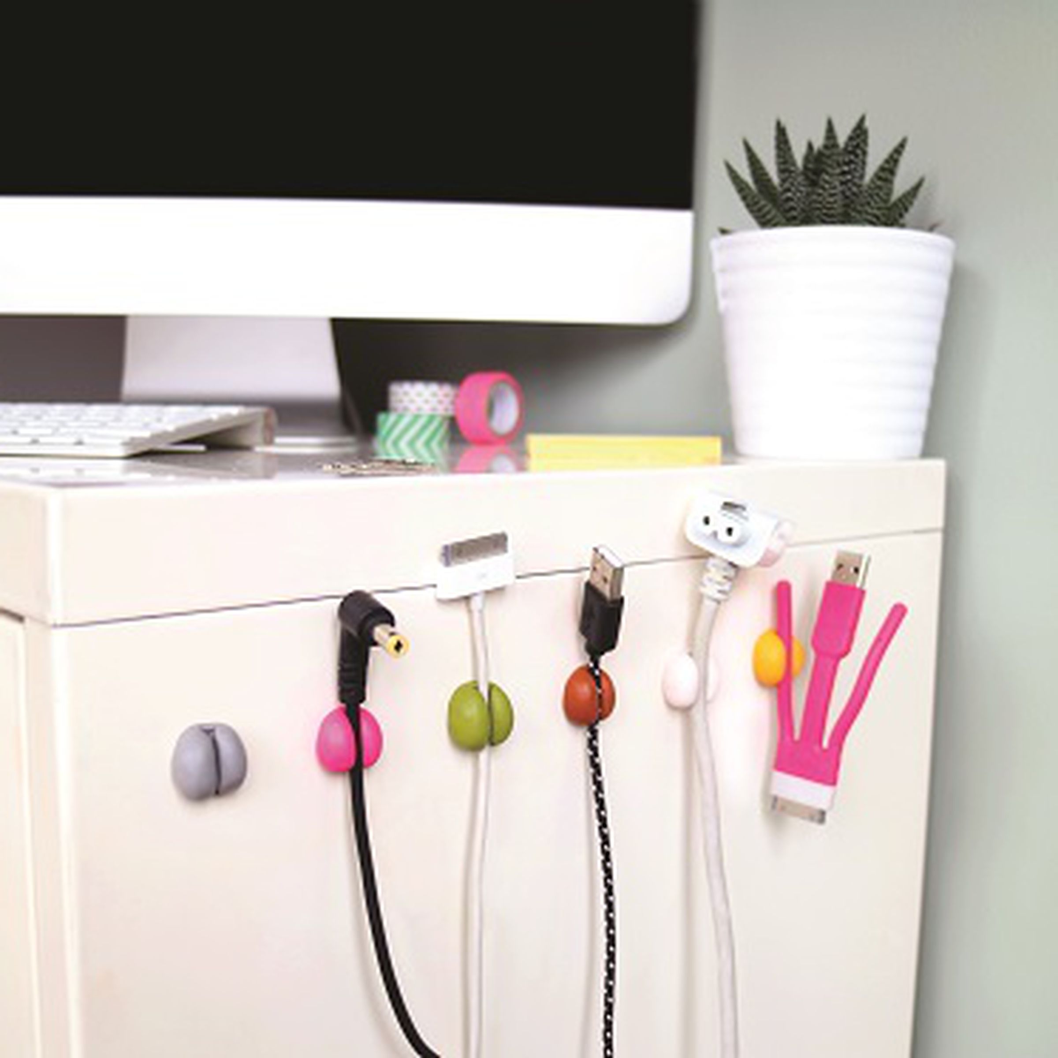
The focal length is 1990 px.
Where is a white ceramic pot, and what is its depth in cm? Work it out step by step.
Position in the image: (831, 337)
Edge pixels: (813, 458), (845, 228)
Apparent span = √((845 − 813)² + (458 − 228)²) = 232 px
True span ≈ 11.3 cm
Distance = focal length × true span / apparent span = 1990 × 11.3 / 232 = 96.9 cm
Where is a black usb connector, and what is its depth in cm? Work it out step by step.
Position in the image: (602, 603)
Edge pixels: (597, 659), (607, 548)
Apparent span = √((607 − 597)² + (659 − 548)²) = 111 px
True span ≈ 4.6 cm
Distance = focal length × true span / apparent span = 1990 × 4.6 / 111 = 82.5 cm
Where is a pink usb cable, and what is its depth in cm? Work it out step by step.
Position in the image: (828, 649)
Edge pixels: (797, 813), (852, 553)
Apparent span = √((852 − 797)² + (813 − 553)²) = 266 px
True span ≈ 12.1 cm
Distance = focal length × true span / apparent span = 1990 × 12.1 / 266 = 90.5 cm
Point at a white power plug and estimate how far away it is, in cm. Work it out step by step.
Position in the image: (736, 531)
Edge pixels: (687, 515), (785, 547)
Apparent span = √((785 − 687)² + (547 − 515)²) = 103 px
True span ≈ 4.4 cm
Distance = focal length × true span / apparent span = 1990 × 4.4 / 103 = 85.0 cm
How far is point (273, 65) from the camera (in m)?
1.061
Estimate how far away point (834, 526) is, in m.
0.930
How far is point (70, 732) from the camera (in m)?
0.704
